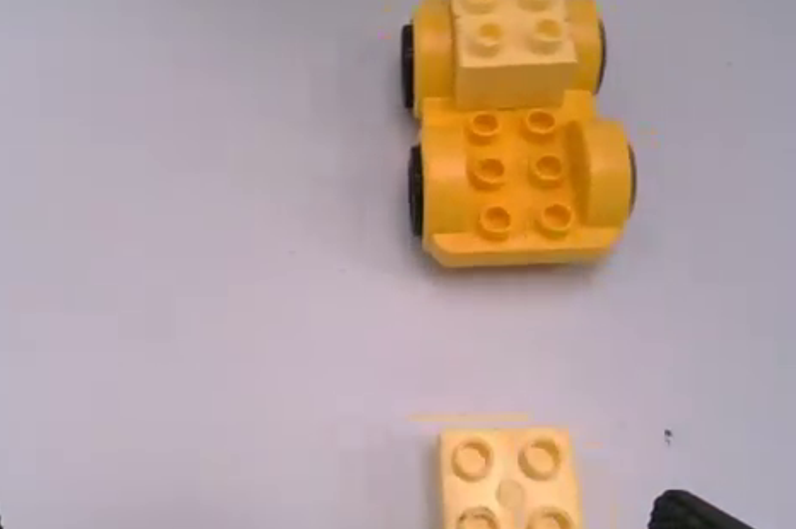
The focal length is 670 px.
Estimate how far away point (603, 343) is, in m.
0.190
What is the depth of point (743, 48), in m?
0.226
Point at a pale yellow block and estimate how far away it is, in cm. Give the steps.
Pixel: (516, 55)
Edges: (455, 43), (571, 36)
Size in the image = sqrt((571 - 455)**2 + (43 - 36)**2) = 116 px
Physical size ~ 3.2 cm
Distance = focal length * physical size / size in the image = 670 * 3.2 / 116 = 18.5 cm
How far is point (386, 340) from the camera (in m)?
0.196
